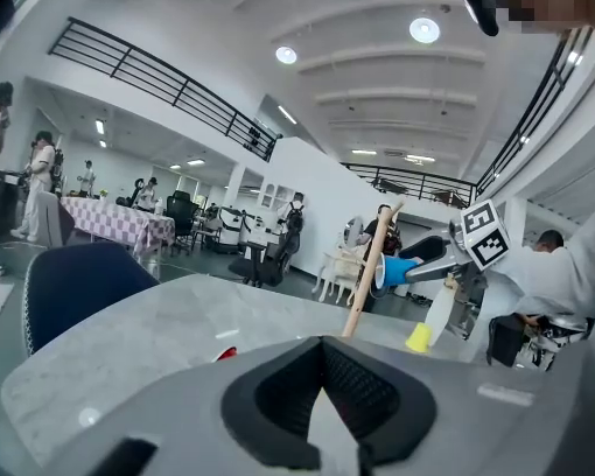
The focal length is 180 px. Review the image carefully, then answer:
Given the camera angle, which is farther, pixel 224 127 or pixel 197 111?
pixel 224 127

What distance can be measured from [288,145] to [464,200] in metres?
5.451

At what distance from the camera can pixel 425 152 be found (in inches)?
234.96

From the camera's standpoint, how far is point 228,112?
3992 mm

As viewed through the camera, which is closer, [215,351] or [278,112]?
[215,351]

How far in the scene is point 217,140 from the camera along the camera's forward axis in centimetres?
395.8

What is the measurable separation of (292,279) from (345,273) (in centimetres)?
127.7

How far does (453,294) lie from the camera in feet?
1.437

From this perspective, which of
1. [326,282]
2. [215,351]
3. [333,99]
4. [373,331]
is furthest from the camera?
[333,99]

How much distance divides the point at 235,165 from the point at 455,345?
548.9cm

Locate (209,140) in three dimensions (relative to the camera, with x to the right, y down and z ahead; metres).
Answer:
(-2.139, -2.343, 3.806)

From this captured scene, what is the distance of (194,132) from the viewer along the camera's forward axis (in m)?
3.463

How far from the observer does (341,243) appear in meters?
3.036

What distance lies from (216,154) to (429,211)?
19.007 feet

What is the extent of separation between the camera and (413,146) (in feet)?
20.094

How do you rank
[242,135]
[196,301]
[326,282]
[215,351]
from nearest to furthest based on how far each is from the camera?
[215,351] < [196,301] < [326,282] < [242,135]

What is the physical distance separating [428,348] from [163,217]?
2.314 meters

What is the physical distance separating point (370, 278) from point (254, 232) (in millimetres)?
3642

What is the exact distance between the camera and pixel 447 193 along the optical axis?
3.999 meters

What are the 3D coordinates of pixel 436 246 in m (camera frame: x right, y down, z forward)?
(0.284, 0.014, 0.296)

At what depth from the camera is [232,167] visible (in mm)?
5045

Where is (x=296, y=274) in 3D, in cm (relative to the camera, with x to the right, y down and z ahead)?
(-1.9, 86.6, 408.7)

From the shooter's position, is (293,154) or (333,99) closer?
(293,154)
